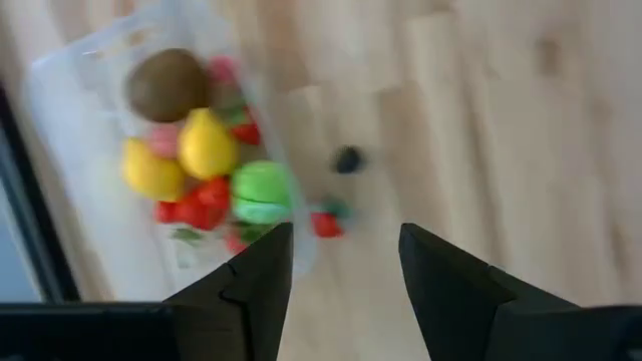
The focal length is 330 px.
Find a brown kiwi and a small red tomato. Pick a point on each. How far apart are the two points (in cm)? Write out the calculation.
Brown kiwi: pixel (168, 81), depth ≈ 24.1 cm
Small red tomato: pixel (326, 226), depth ≈ 27.5 cm
Gap in the image plane ≈ 16.3 cm
Depth gap = 27.5 - 24.1 = 3.4 cm
Total distance = √(gap in the image plane² + depth gap²) = √(16.3² + 3.4²) = 16.7 cm
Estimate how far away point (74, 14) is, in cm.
28.4
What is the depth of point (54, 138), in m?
0.297
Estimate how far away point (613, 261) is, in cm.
28.5
